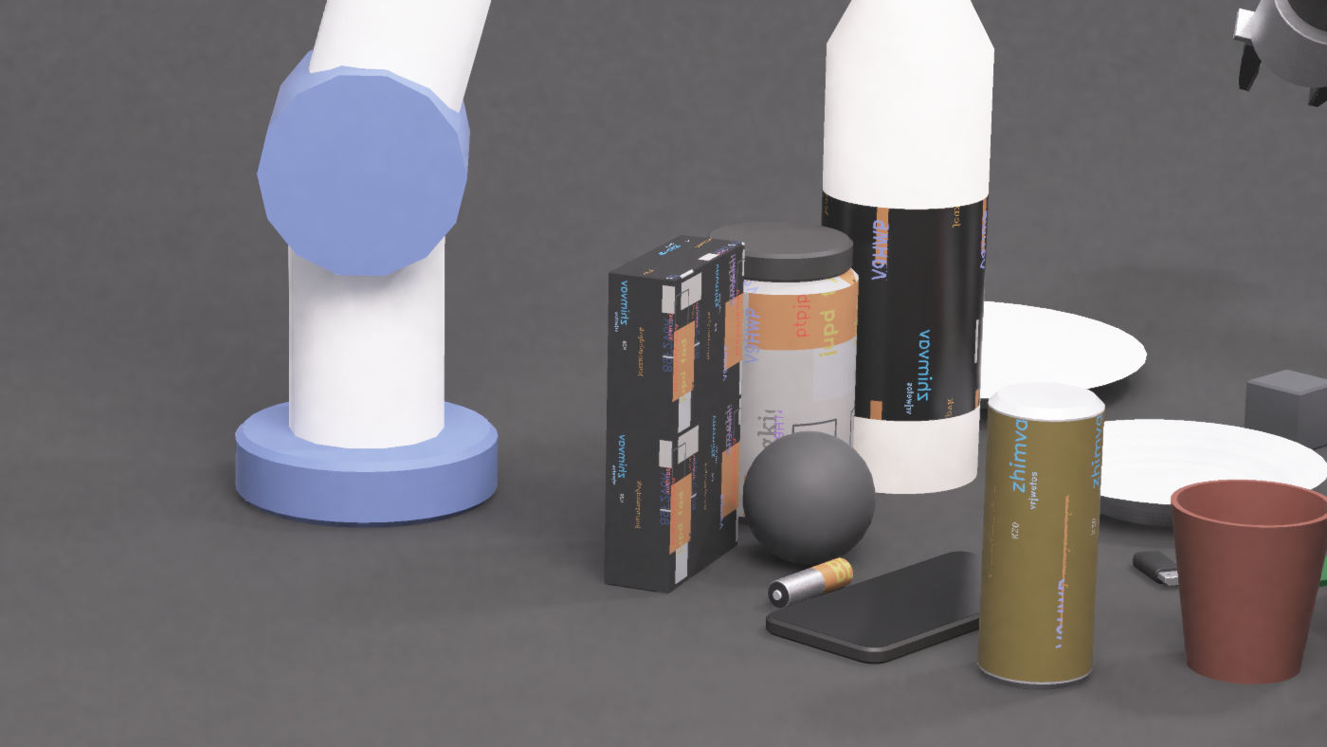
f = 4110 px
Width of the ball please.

0.07 m

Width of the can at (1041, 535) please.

0.05 m

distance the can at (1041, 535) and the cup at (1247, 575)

0.10 m

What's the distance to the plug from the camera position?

2.04 m

